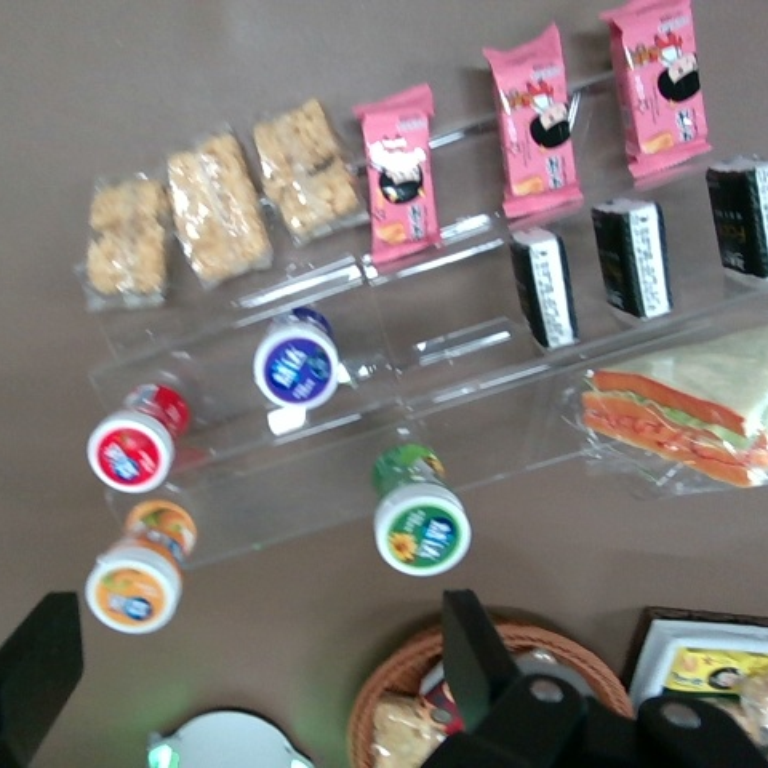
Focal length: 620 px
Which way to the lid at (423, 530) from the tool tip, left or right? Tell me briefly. The lid at (423, 530) lies to the gripper's right.
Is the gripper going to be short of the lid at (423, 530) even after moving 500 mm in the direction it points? no
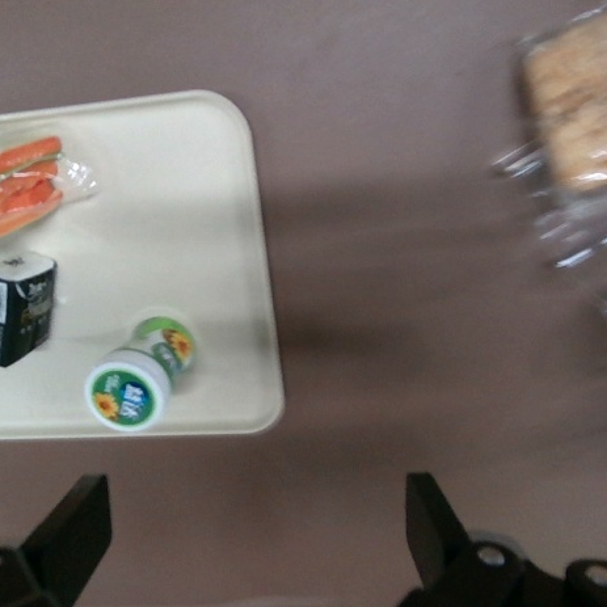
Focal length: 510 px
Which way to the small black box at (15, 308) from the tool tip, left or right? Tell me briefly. The small black box at (15, 308) lies to the gripper's left.
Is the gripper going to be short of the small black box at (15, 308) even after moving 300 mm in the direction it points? no
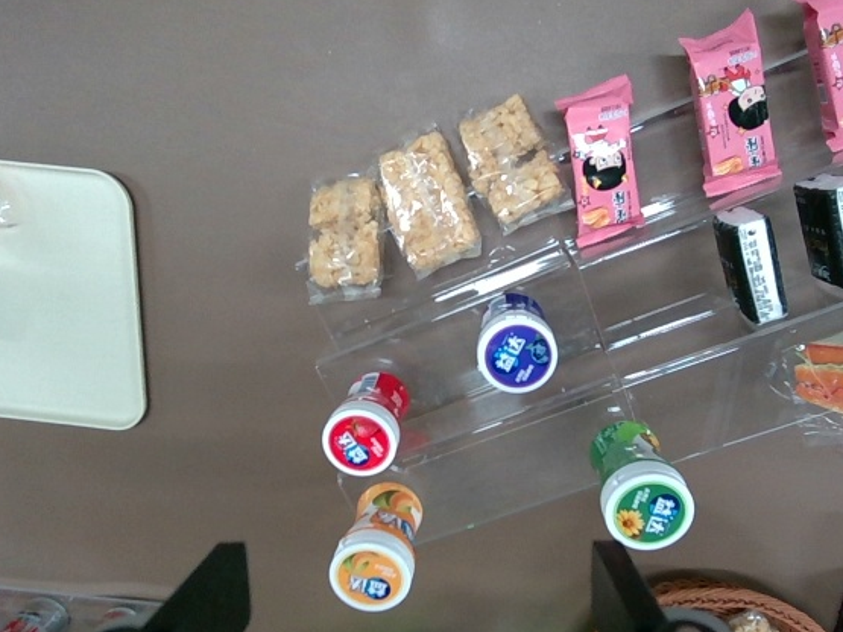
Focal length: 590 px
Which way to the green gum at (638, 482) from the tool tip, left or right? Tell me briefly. The green gum at (638, 482) lies to the gripper's right.
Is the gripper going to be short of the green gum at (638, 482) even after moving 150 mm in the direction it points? yes
